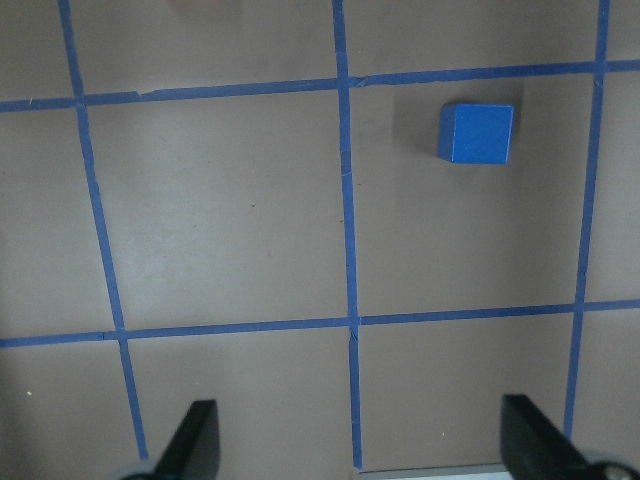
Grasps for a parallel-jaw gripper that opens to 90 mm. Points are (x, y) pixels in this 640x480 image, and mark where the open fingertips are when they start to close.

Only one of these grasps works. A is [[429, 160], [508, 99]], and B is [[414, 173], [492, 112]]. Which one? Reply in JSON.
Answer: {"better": "A", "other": "finger_hits_object"}

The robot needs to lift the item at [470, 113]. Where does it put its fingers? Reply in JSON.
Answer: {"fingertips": [[464, 170], [479, 95]]}

